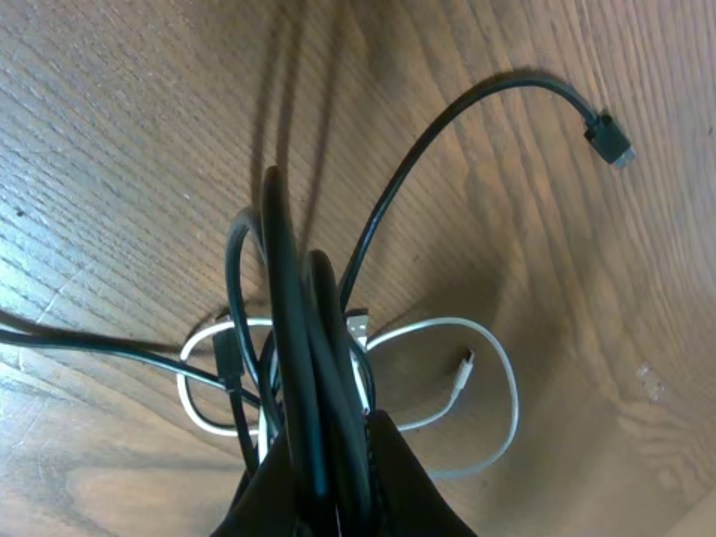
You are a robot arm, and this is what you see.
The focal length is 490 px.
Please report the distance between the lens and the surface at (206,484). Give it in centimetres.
That's 25.4 centimetres.
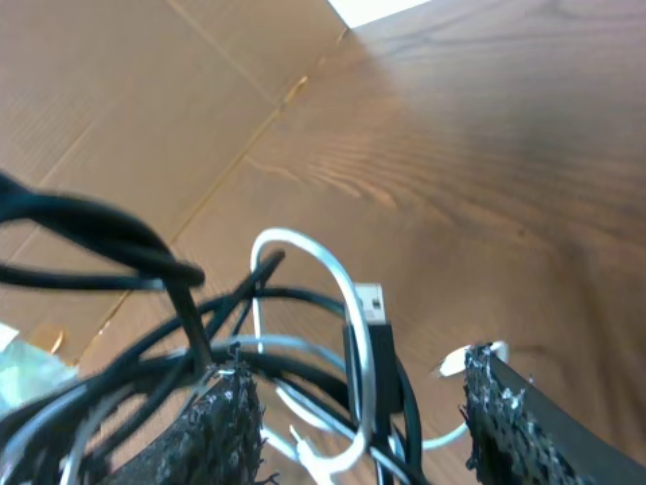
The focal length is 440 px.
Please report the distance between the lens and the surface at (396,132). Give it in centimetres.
That's 46.7 centimetres.
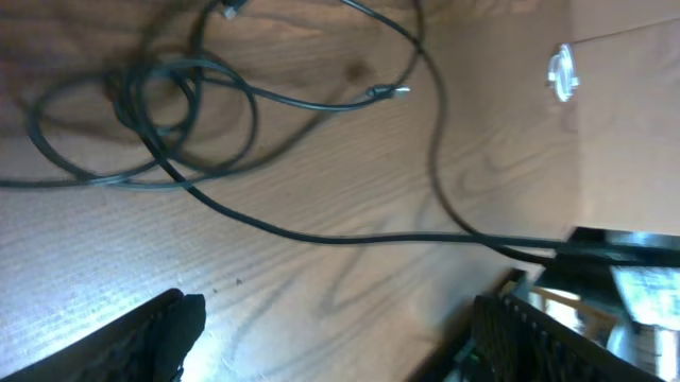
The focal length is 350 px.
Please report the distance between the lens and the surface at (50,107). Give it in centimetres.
That's 17.7 centimetres.
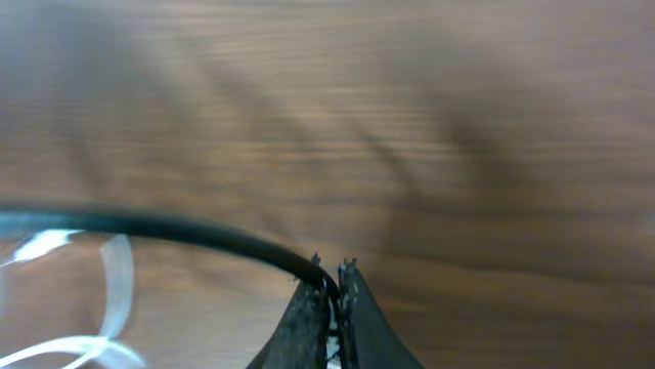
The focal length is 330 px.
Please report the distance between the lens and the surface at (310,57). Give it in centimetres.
That's 22.0 centimetres.
